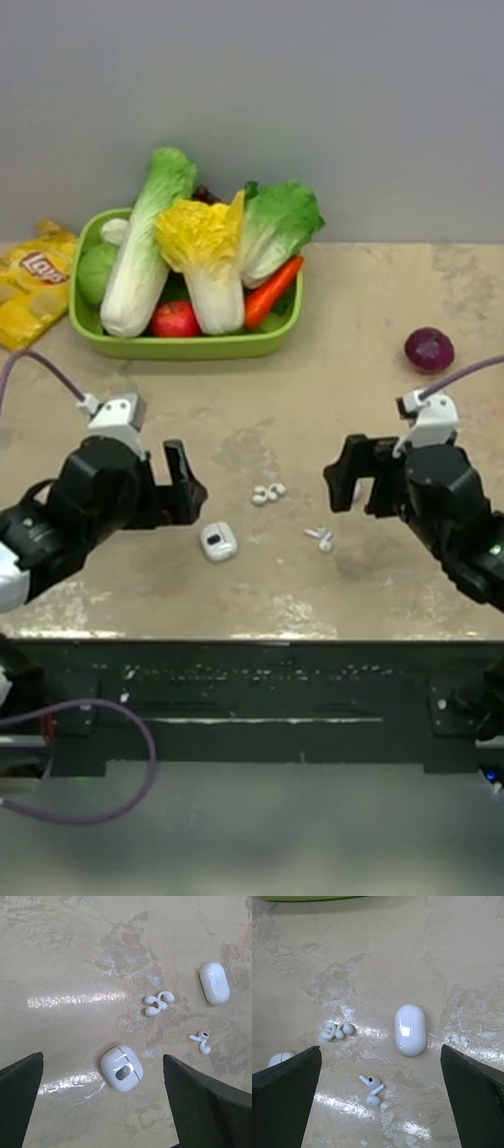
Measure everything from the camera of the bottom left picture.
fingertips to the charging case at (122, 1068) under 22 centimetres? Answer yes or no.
yes
